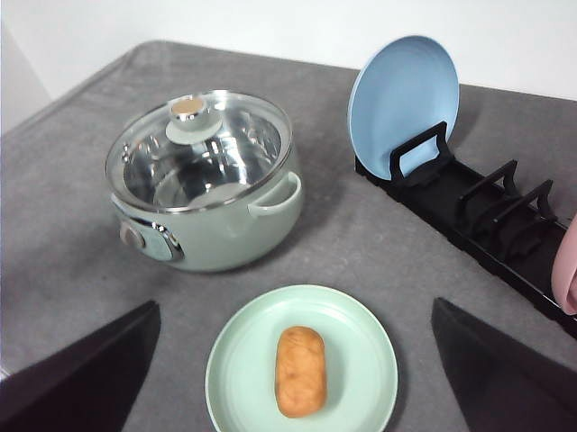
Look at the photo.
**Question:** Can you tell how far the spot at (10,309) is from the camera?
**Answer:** ~554 mm

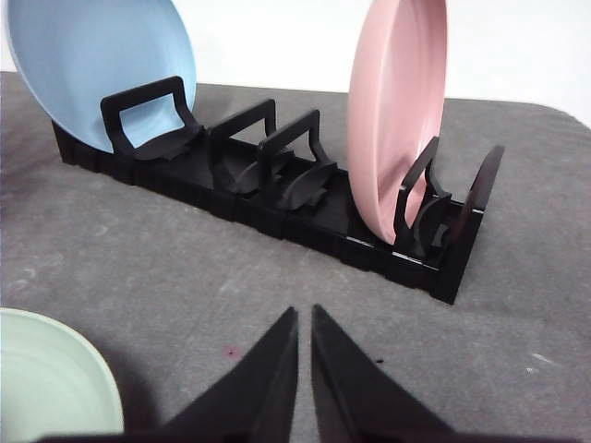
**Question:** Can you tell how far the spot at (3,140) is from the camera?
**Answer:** ~466 mm

